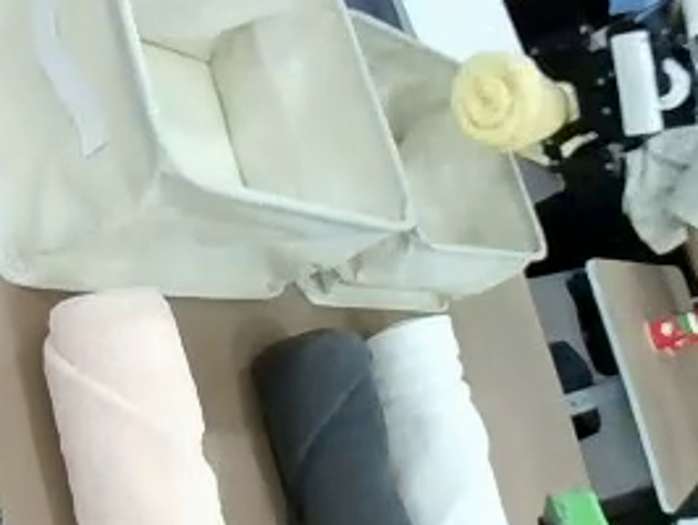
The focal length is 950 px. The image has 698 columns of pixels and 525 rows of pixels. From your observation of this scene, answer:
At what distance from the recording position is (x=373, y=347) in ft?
2.611

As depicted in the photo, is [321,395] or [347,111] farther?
[347,111]

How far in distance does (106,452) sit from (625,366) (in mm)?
1718

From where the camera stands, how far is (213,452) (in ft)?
1.993

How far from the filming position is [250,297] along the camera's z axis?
0.704 metres

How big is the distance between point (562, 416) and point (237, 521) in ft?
2.285

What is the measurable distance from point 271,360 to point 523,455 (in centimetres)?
47.4

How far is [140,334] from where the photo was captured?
0.496 meters

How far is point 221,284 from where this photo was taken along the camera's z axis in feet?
2.165

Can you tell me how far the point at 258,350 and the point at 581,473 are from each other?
647mm

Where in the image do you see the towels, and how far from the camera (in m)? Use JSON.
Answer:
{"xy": [145, 481], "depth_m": 0.469}

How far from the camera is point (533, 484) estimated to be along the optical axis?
103.3 cm

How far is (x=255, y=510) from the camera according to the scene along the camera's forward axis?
619mm

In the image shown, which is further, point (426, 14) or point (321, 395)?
point (426, 14)

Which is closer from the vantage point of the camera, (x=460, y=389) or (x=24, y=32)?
(x=24, y=32)

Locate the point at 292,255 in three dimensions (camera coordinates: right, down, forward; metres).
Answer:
(-0.039, -0.005, 0.667)

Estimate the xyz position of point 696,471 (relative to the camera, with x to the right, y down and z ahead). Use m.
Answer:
(0.880, 0.519, 2.253)

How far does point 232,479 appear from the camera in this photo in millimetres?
614
